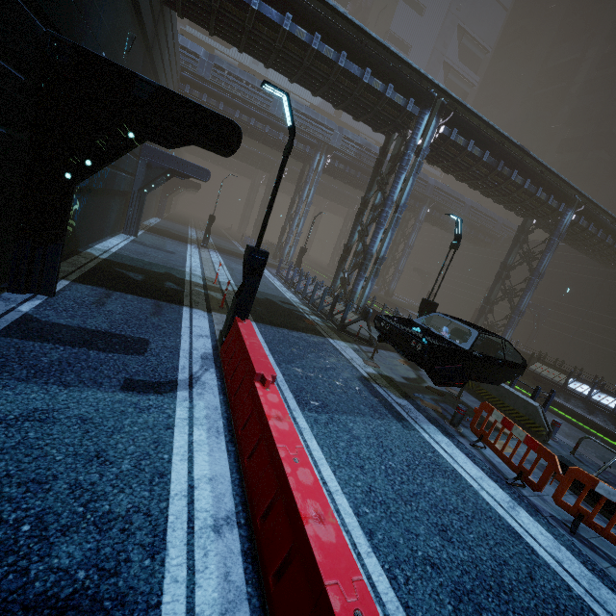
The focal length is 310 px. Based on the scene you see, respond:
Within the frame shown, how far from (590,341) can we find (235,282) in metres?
33.6

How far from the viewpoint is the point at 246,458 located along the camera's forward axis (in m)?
3.99

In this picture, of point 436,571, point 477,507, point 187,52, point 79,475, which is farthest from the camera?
point 187,52

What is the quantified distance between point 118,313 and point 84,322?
3.31ft

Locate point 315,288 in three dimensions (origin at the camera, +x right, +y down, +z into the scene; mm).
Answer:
(373, -1020, 15930)

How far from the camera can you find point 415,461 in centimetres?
559

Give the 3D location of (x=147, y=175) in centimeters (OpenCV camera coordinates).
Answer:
(-866, -715, 1664)

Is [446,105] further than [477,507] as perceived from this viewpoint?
Yes

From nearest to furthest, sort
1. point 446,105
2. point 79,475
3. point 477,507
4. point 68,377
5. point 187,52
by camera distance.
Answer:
point 79,475 < point 68,377 < point 477,507 < point 446,105 < point 187,52

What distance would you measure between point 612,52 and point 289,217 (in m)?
54.4

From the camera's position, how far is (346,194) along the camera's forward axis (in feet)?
153

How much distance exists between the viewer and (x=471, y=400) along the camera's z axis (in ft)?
33.1

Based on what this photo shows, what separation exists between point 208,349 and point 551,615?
6.71 meters

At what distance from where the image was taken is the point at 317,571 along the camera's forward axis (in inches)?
91.3

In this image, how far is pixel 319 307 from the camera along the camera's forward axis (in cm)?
1499

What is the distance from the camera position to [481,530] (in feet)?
14.7

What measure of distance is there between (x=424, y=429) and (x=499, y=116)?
7845 cm

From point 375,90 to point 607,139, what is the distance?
4861 centimetres

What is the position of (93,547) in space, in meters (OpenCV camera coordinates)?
(-1.84, 2.05, 2.64)

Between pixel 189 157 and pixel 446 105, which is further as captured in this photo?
pixel 189 157

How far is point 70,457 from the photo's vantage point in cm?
336

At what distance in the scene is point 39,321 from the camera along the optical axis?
18.8 ft

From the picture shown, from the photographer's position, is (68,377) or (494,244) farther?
(494,244)
